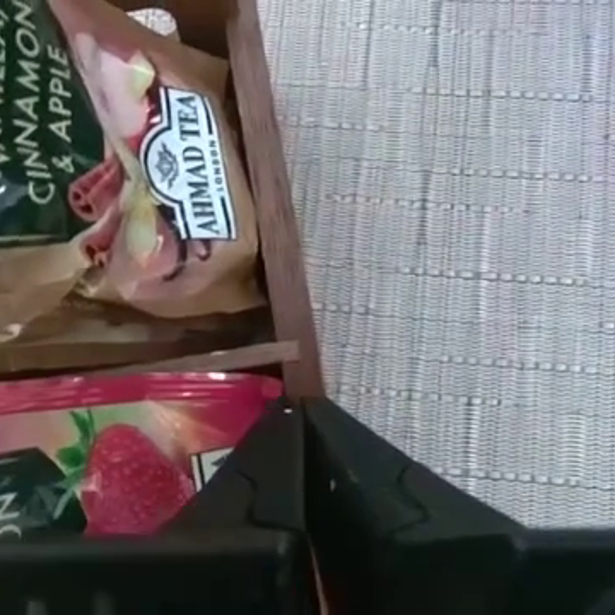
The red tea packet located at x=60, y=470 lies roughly 4.5 cm from the fingertips.
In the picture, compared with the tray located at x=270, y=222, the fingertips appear lower.
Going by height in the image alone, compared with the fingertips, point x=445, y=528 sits lower.
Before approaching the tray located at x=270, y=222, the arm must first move 0.5 cm to the left and 3.5 cm up.
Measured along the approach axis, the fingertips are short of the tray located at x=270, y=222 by 1.2 cm.
